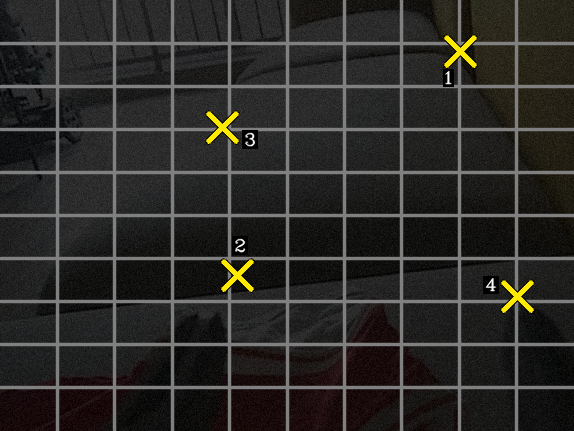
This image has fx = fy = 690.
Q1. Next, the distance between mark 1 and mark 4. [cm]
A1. ~133.9cm

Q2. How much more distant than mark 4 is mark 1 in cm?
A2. ~123.1cm

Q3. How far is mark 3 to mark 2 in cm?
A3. ~45.2cm

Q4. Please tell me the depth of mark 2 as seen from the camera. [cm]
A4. ~70.9cm

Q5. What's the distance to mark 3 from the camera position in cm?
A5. ~111.3cm

